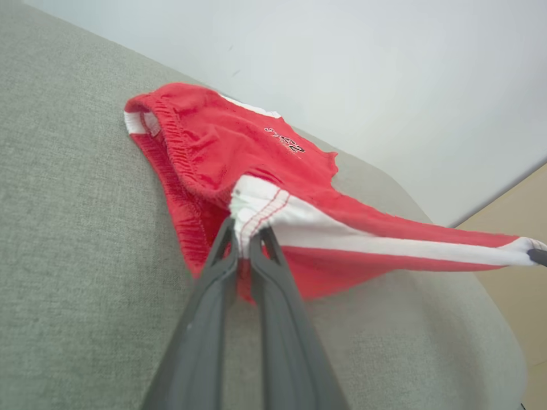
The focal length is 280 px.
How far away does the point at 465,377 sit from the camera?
28.9cm

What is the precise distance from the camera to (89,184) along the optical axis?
15.7cm

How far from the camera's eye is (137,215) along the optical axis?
6.49 inches

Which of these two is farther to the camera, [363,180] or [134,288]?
[363,180]

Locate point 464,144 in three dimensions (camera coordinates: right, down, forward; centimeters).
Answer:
(61.9, -19.6, 96.3)

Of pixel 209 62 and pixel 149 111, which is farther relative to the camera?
pixel 209 62

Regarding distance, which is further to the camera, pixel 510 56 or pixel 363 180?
pixel 510 56

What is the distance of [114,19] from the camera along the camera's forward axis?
0.446 metres

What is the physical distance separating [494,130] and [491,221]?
1.415 ft

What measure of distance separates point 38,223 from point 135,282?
5.7 centimetres

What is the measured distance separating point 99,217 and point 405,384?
0.850ft

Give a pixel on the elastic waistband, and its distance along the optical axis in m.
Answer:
(171, 154), 0.189 m

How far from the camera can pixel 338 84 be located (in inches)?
26.63

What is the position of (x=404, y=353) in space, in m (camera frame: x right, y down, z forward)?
(0.116, 0.131, 0.248)

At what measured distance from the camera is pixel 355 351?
0.694 feet

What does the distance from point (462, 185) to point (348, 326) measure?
113.4cm

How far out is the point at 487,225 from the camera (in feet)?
3.935

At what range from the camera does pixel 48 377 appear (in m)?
0.097
